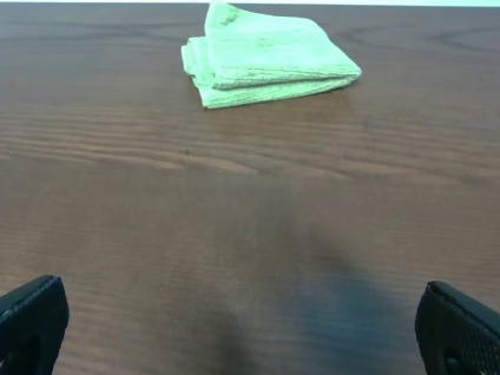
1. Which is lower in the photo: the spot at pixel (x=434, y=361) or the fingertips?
The spot at pixel (x=434, y=361).
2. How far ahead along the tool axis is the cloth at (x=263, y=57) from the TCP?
About 31 cm.
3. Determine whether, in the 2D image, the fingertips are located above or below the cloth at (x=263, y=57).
Below.
